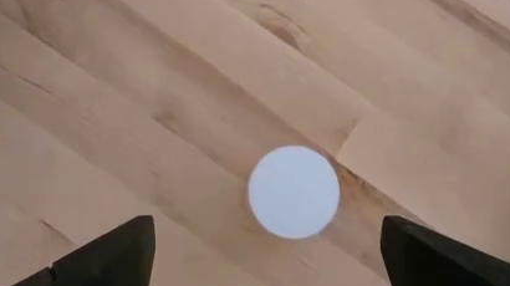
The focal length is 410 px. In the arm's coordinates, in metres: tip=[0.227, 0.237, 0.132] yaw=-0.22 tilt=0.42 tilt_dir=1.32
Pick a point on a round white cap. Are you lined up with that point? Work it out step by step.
Round white cap: at (294, 185)
Spot straight below the gripper: (255, 211)
Error right in the picture ≈ 0.019 m
Error up in the picture ≈ 0.012 m
Picture right, in the arm's axes = (cos(yaw), sin(yaw)) = (cos(-0.22), sin(-0.22)) = (0.976, -0.218)
Picture up, in the arm's axes = (-sin(yaw), cos(yaw)) = (0.218, 0.976)
Move = error right * picture right + error up * picture up = 0.019 * (0.976, -0.218) + 0.012 * (0.218, 0.976) = (0.021, 0.008) m
Goal = tip + move = (0.227, 0.237) + (0.021, 0.008) = (0.248, 0.245) m
Distance to move = sqrt(0.021^2 + 0.008^2) = 0.022 m
Lined up (within 0.02 m)? 0.022 >= 0.02, so no
